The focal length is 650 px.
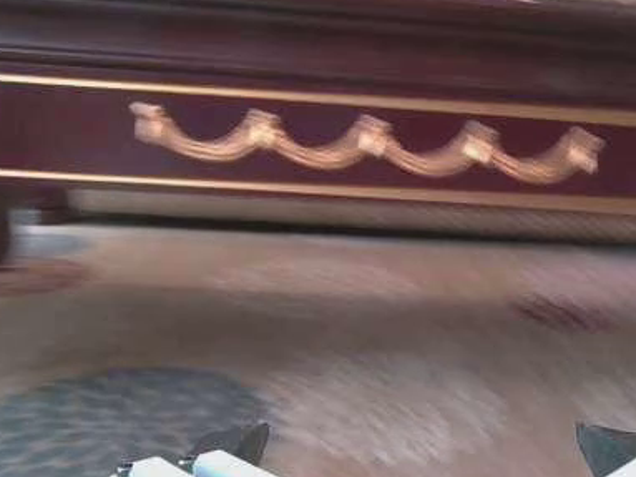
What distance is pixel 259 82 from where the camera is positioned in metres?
0.635

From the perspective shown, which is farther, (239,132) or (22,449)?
(22,449)

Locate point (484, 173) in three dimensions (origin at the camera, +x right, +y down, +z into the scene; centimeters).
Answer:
(16.6, -6.5, 64.3)

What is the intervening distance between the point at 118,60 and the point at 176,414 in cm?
45.2

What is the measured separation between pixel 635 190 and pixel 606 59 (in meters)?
0.136

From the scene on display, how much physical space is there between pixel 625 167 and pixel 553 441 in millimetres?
388

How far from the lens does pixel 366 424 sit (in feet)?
2.781

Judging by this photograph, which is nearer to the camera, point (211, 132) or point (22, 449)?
point (211, 132)

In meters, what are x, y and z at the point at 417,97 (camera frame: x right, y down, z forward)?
(0.096, -0.135, 0.626)

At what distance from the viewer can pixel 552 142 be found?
629mm

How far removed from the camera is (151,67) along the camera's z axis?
25.15 inches

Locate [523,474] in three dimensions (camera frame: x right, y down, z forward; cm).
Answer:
(24.5, 28.2, 73.6)

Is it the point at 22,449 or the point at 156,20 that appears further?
the point at 22,449

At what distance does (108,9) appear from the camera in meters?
0.622

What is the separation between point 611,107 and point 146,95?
1.463ft

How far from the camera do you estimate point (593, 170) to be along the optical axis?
2.079 feet

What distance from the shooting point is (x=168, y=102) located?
2.120ft

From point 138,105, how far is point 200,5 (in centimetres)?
11.1

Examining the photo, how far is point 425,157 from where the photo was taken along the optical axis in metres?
0.643

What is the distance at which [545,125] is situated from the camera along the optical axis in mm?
625

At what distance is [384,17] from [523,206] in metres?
0.231
